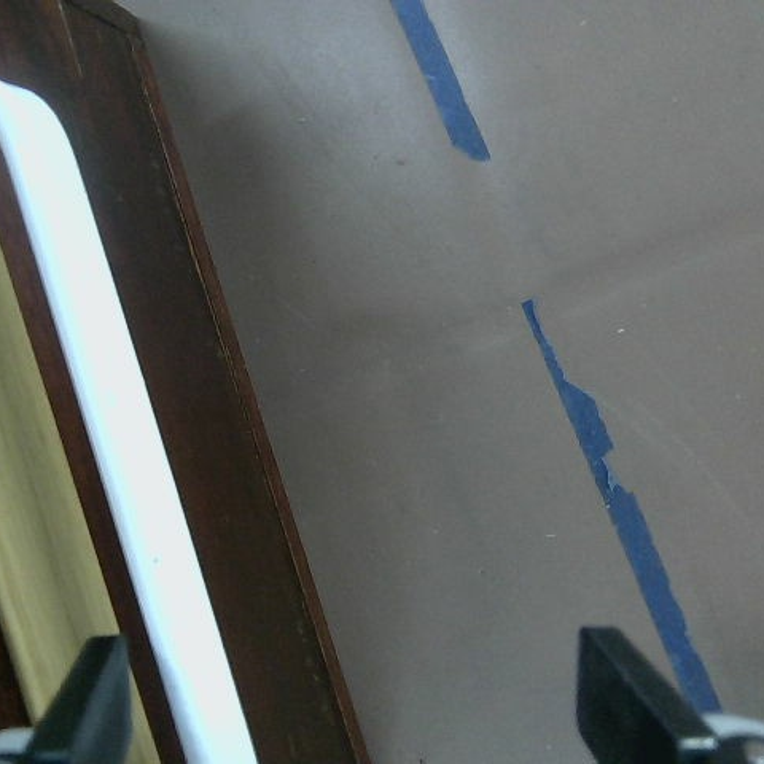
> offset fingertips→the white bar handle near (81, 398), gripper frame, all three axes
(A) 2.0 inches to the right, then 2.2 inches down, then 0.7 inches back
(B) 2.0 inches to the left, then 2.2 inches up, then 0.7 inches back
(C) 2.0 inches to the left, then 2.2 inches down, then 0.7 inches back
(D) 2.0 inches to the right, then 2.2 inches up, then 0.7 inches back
B
